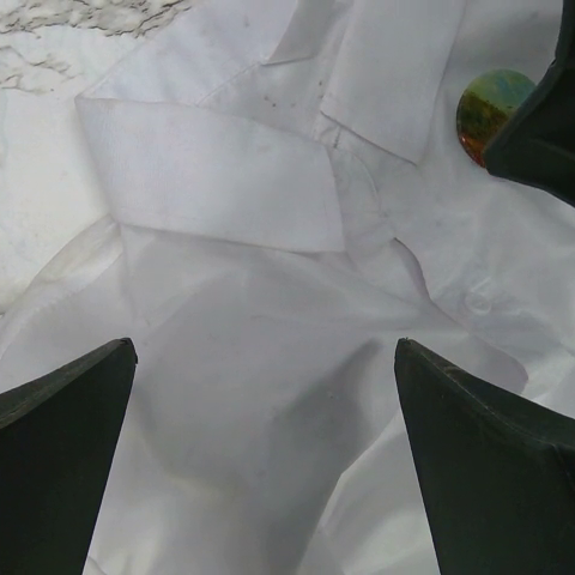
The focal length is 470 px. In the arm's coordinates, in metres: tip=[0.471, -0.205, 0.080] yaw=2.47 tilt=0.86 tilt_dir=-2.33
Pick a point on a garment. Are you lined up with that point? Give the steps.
Garment: at (304, 221)
Going straight down, the gripper lands at: (256, 336)
Gap right in the picture ~ 0.020 m
Gap up in the picture ~ 0.046 m
Picture right, in the arm's axes = (cos(yaw), sin(yaw)) = (cos(2.47), sin(2.47)) = (-0.783, 0.622)
Picture up, in the arm's axes = (-sin(yaw), cos(yaw)) = (-0.622, -0.783)
Move = gap right * picture right + gap up * picture up = 0.020 * (-0.783, 0.622) + 0.046 * (-0.622, -0.783) = (-0.044, -0.024) m
Goal = tip + move = (0.471, -0.205) + (-0.044, -0.024) = (0.427, -0.229) m
Distance to move = sqrt((-0.044)**2 + (-0.024)**2) = 0.050 m
Lined up (within 0.02 m)? 0.050 >= 0.02, so no
